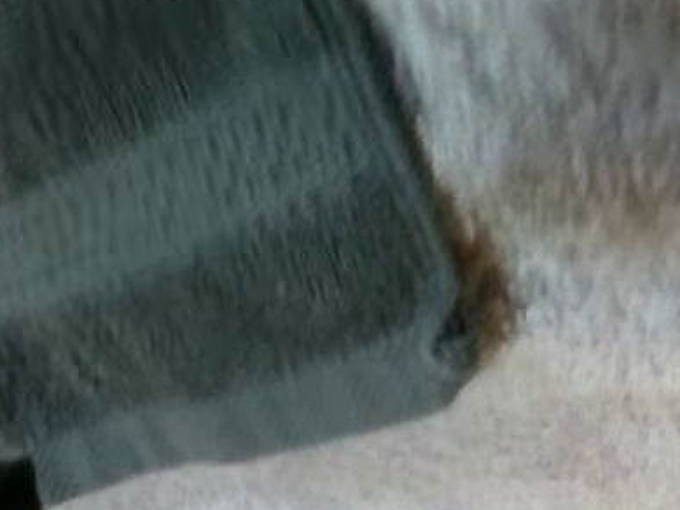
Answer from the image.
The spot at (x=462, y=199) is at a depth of 0.198 m.
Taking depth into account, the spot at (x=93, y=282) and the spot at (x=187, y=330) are 0.029 m apart.
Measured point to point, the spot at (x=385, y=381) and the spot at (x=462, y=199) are 0.047 m apart.
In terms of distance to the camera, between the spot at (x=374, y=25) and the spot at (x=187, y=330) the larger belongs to the spot at (x=187, y=330).
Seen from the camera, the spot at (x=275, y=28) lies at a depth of 0.207 m.
